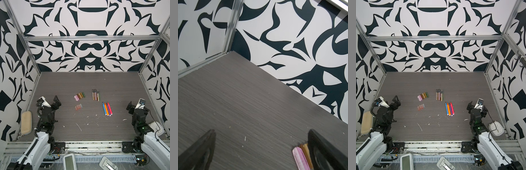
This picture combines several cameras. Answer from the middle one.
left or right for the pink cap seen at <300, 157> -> Right.
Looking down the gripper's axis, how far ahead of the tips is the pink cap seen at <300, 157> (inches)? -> 3.4 inches.
